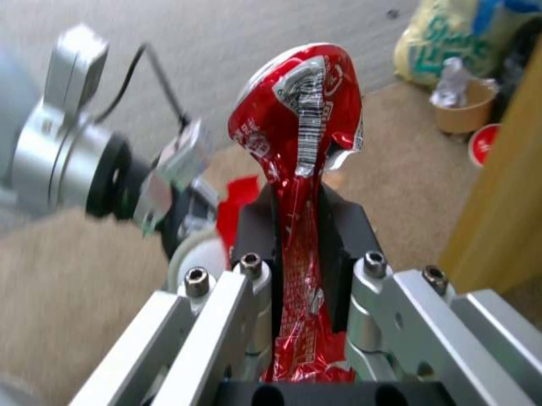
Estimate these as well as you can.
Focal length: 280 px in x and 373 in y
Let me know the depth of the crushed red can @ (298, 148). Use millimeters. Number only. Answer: 116
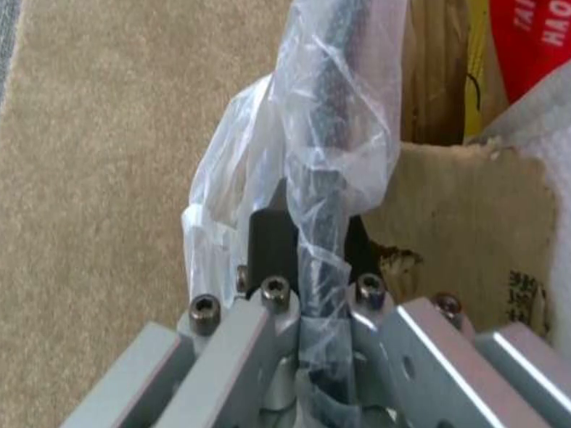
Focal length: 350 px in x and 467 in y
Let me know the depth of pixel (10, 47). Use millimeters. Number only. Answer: 411
